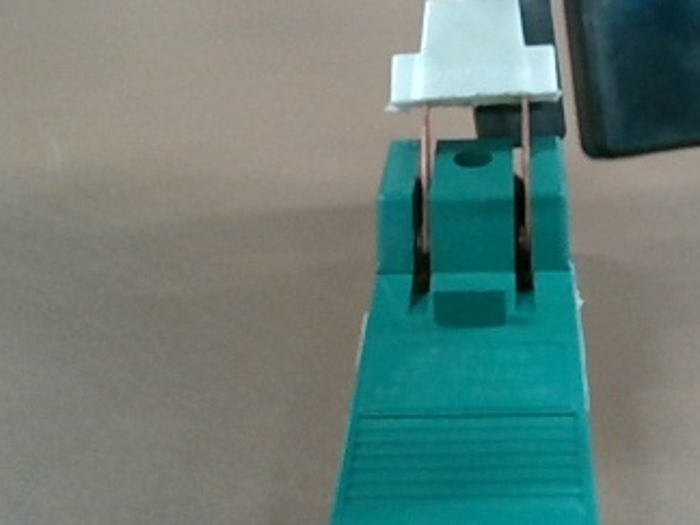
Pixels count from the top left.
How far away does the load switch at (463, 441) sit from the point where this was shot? 14.5cm
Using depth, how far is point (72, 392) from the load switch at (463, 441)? 11.1cm
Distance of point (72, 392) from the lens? 21.5cm
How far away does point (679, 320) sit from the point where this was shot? 20.5cm
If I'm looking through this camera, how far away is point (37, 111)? 36.3cm
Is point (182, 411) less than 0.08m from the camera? no
